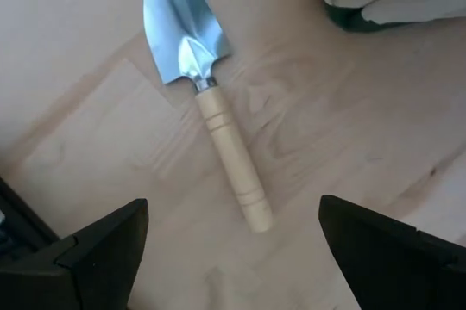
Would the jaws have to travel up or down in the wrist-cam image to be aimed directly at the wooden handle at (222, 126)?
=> up
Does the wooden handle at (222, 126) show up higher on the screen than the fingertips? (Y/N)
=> Y.
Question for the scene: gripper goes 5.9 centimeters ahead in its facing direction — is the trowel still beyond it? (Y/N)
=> Y.
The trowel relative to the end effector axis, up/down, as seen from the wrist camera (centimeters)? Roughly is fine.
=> up by 7
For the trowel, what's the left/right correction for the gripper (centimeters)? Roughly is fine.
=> left by 2
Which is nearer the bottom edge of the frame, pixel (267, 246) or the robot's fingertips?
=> Pixel (267, 246).
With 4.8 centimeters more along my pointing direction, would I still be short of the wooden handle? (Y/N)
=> Y.
